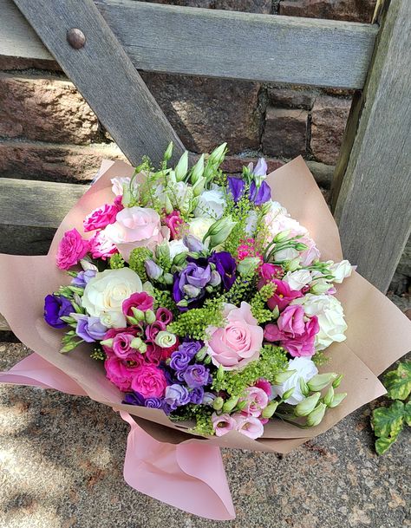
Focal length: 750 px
[request] What is the true 3D distance from the spot at 208,196 to the hand tied bouquet at 203,297 (cm)? Answer in a sentence.
[reply] The 3D distance between the spot at 208,196 and the hand tied bouquet at 203,297 comes to 14.6 cm.
[request] Tell me the distance between the camera and the pink rose at 236,338. Give it in cm. Answer in a sentence.
[reply] From the viewpoint of this photo, the pink rose at 236,338 is 78.0 cm away.
[request] The purple lisianthus at 191,284 is how far from the white rose at 110,295 (cm)? Answer in a sentence.
[reply] Taking depth into account, the white rose at 110,295 and the purple lisianthus at 191,284 are 8.8 cm apart.
[request] Could you estimate how far the hand tied bouquet at 203,297 is from the camera (cm)? Answer in a sentence.
[reply] The hand tied bouquet at 203,297 has a depth from the camera of 81.3 cm.
[request] From this vantage point, how far off is the white rose at 110,295 (cm)? Answer in a sentence.
[reply] The white rose at 110,295 is at a depth of 80.2 cm.
[request] Estimate the camera's range to the pink ribbon tail at 178,473. Give it in cm. Answer in a sentence.
[reply] The pink ribbon tail at 178,473 sits 81.4 cm from the camera.
